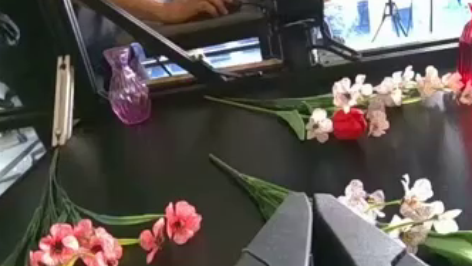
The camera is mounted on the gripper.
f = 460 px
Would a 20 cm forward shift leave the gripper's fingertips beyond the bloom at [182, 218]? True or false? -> false
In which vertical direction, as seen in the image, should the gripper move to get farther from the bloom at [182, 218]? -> up
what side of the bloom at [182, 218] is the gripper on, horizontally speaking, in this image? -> right
